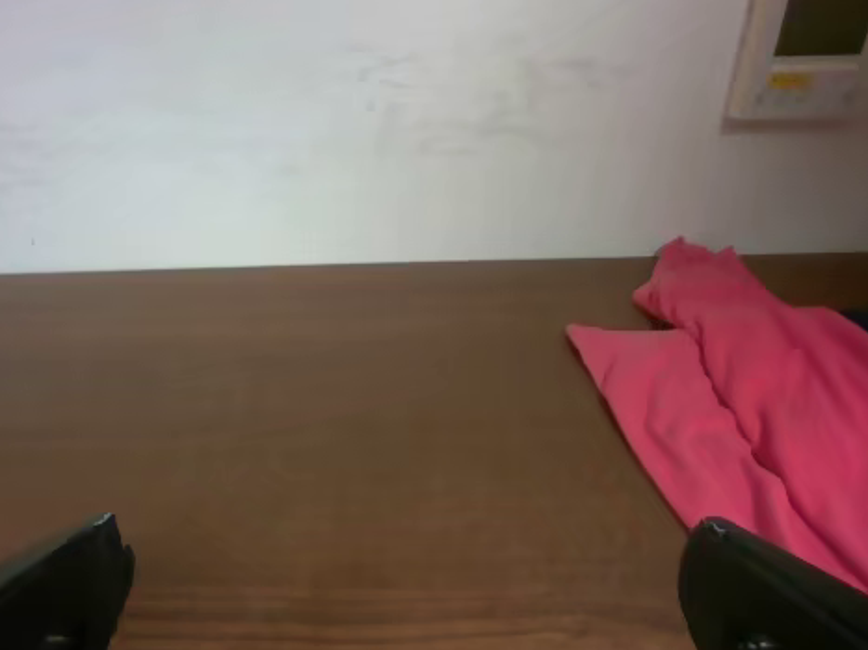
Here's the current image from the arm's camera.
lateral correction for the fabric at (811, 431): right
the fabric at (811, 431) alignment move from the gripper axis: 24.0 cm right, then 13.3 cm down
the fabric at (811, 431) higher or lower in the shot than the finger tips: higher
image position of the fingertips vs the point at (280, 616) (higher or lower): higher
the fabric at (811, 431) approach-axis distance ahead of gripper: 22.6 cm
